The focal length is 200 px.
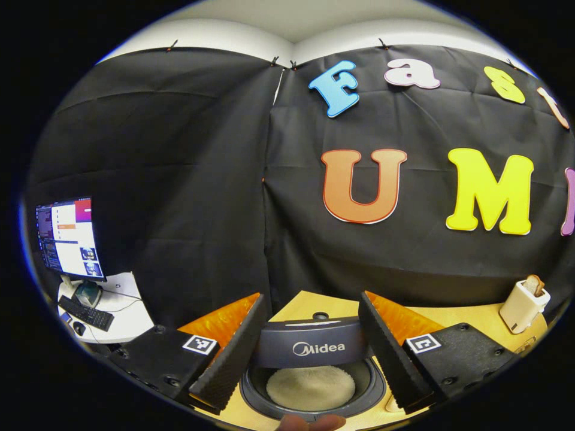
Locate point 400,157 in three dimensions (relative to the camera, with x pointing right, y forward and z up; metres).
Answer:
(0.355, 0.506, 0.216)

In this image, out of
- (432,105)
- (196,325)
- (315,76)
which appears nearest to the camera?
(196,325)

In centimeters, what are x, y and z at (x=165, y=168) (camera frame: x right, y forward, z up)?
(-49.4, 62.1, 20.7)

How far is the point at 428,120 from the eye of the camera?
0.411 meters

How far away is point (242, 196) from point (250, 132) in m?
0.336

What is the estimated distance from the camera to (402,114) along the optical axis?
1.557 feet

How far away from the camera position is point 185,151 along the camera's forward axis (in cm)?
65.3

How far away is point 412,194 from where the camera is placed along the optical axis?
1.600ft

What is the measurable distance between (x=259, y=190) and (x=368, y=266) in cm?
58.5

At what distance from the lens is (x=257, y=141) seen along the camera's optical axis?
818 mm

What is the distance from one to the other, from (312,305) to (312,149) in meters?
0.694

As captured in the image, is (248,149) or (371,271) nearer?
(371,271)

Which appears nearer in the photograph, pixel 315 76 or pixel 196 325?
pixel 196 325

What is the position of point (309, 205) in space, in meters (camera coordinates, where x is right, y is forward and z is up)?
(0.085, 0.714, 0.045)

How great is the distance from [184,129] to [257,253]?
700 mm

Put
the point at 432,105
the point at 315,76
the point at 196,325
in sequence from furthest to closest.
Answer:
the point at 315,76, the point at 432,105, the point at 196,325

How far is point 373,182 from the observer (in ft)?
1.885

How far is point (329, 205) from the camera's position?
0.670 m

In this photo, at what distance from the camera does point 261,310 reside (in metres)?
0.131

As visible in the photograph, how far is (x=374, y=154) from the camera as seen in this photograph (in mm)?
566

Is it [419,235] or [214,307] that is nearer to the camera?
[419,235]

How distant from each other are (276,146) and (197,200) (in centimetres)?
43.0

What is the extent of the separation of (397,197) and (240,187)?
24.48 inches
